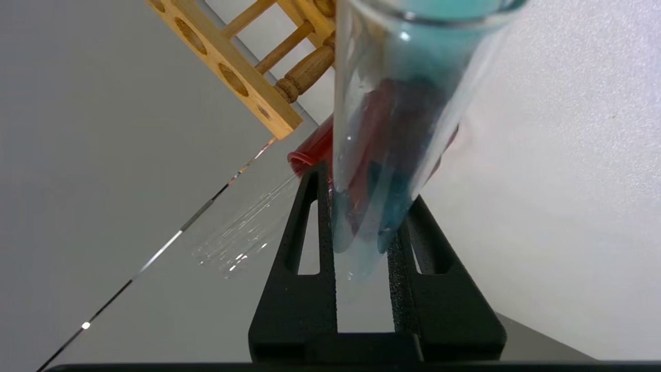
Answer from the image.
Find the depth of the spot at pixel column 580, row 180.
18.1cm.
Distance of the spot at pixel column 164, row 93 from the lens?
35.4cm.
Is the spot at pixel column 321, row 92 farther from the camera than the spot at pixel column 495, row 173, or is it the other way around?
The spot at pixel column 321, row 92.
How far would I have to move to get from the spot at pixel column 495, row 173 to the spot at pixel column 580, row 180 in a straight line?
5.6cm.
